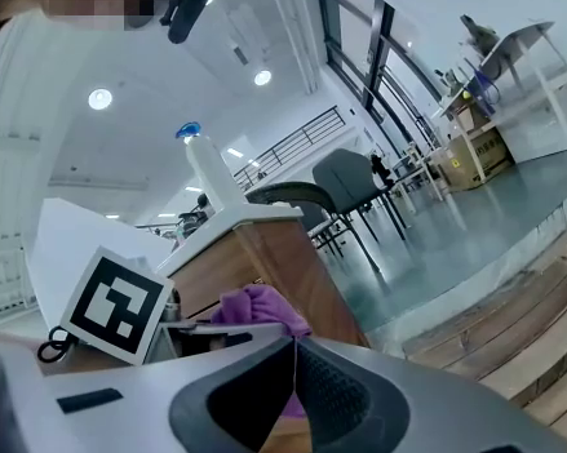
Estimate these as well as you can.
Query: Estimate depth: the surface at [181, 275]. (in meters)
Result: ~0.28 metres
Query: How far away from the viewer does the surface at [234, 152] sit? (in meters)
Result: ~6.42 metres
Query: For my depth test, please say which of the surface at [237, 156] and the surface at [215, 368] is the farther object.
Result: the surface at [237, 156]
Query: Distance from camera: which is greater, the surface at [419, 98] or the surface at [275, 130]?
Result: the surface at [275, 130]
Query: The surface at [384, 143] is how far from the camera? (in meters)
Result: ~4.45 metres
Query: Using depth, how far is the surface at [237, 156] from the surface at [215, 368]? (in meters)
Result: ~7.00 metres
